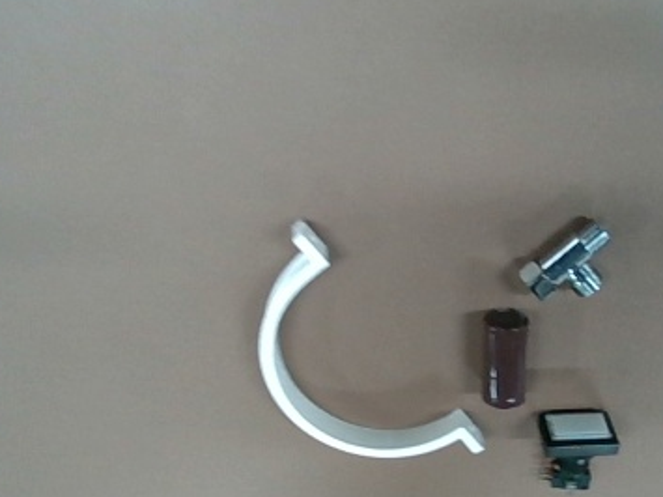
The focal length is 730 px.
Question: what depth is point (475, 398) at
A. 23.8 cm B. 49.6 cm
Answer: B.

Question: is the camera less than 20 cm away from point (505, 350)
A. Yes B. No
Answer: B.

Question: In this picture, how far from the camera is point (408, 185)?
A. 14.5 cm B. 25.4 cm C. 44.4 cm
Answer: C.

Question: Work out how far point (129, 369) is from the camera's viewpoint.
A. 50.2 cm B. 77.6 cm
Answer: A.

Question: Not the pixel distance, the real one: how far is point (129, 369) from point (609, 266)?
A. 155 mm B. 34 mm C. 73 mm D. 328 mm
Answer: D.

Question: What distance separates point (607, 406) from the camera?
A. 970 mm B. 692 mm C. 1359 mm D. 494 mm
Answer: D.

